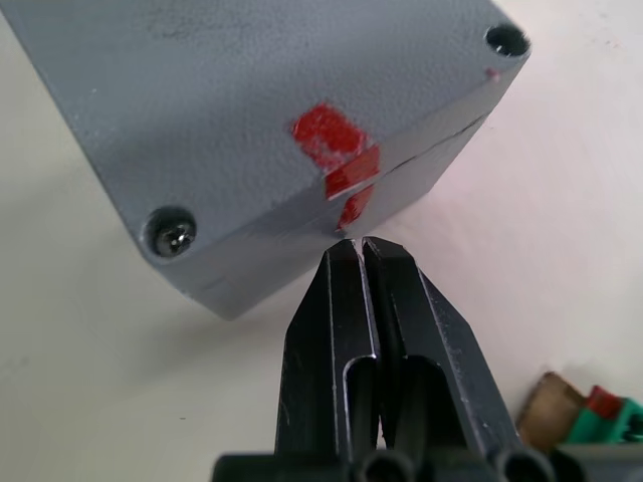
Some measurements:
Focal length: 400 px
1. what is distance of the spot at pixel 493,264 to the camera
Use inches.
About 5 in
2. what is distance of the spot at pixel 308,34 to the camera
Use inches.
About 3 in
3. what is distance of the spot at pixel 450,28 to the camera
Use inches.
About 3 in
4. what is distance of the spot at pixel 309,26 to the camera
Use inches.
About 3 in
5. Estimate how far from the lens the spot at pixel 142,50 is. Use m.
About 0.06 m
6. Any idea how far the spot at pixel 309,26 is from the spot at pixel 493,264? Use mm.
About 88 mm
